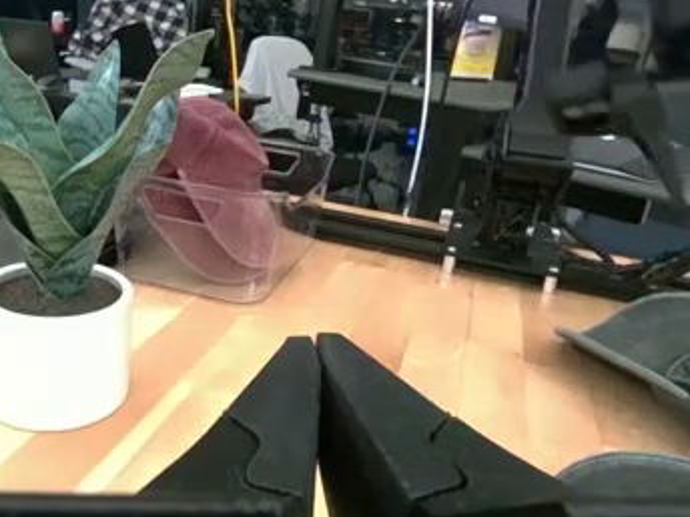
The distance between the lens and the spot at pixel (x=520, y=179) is 722 millimetres.
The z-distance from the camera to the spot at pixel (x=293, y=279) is 650 millimetres.
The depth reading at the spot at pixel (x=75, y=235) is 344 millimetres.
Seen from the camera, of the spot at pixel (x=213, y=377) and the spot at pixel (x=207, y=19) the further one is the spot at pixel (x=207, y=19).
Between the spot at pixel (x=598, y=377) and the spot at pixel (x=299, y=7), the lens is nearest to the spot at pixel (x=598, y=377).
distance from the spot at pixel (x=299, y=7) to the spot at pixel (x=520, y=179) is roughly 3643 millimetres
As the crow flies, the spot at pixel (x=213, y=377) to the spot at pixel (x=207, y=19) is 2702 millimetres.
